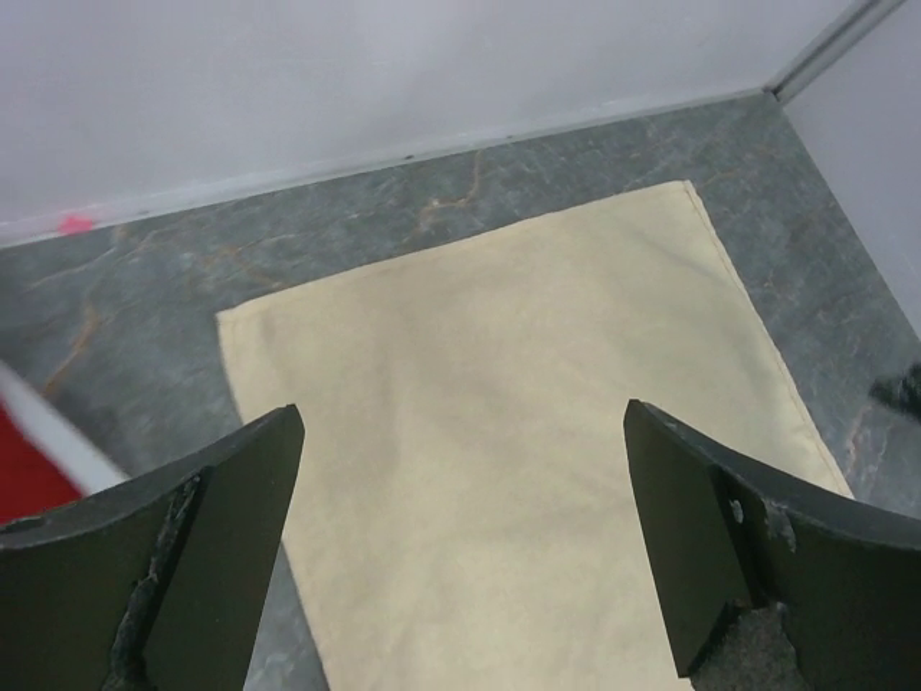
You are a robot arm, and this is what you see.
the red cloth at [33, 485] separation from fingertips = 0.248 m
